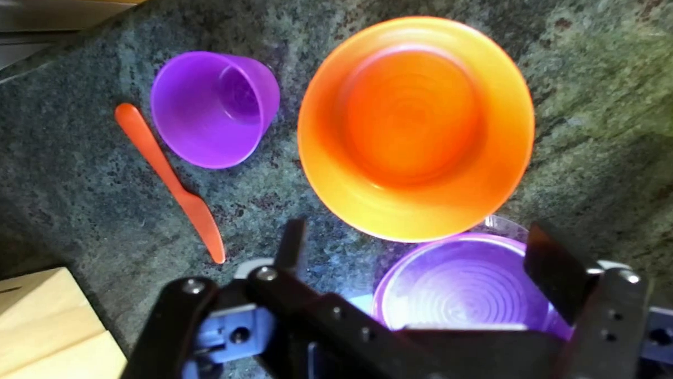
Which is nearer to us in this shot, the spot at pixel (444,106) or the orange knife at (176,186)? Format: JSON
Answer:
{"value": "spot at pixel (444,106)"}
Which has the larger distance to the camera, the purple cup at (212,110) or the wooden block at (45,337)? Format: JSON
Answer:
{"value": "wooden block"}
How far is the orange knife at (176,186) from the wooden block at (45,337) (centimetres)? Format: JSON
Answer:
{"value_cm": 19.6}
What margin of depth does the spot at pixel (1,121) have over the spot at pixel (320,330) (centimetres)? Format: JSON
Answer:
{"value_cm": 30.1}
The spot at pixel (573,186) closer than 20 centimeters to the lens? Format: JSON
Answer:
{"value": false}
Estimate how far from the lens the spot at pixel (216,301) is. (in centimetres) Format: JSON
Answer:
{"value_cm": 10.8}
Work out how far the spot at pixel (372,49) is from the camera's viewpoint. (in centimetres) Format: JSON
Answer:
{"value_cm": 21.7}
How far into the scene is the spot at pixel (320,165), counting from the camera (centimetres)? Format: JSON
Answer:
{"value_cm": 23.8}
